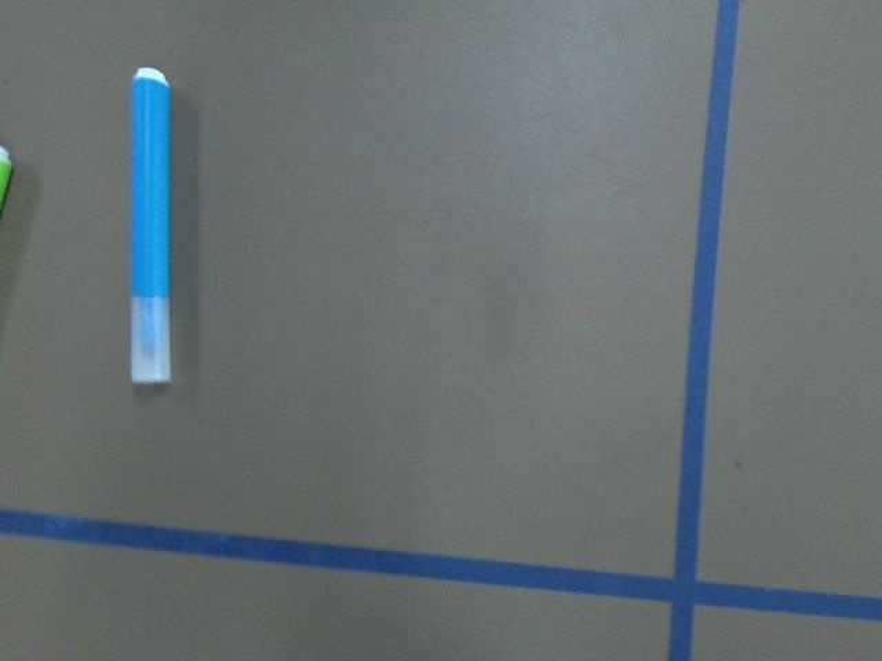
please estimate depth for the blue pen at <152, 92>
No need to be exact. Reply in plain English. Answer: Along the camera's viewing axis, the blue pen at <152, 92> is 26 cm out.
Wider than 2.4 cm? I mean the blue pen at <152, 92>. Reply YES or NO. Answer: NO.
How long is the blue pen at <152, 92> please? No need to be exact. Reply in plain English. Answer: The span of the blue pen at <152, 92> along its longest direction is 13 cm.
